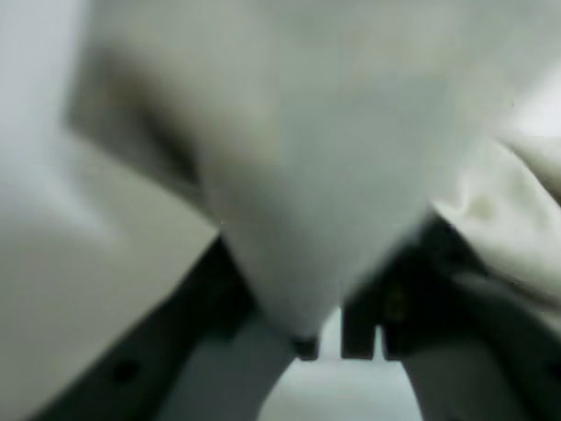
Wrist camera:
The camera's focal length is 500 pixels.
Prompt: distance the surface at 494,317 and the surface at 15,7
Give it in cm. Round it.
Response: approx. 32 cm

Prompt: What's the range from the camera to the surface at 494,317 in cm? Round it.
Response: approx. 7 cm

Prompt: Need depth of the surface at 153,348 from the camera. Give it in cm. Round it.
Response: approx. 7 cm

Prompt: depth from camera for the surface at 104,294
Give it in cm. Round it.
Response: approx. 22 cm

